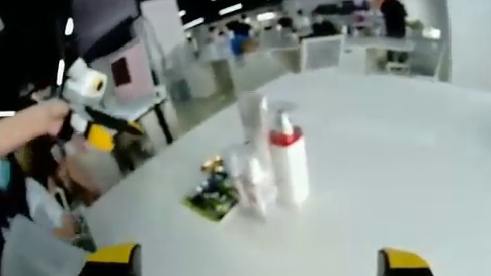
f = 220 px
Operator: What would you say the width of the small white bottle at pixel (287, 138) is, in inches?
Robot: 1.9 in.
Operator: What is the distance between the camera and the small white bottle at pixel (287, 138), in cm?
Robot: 27.9 cm.
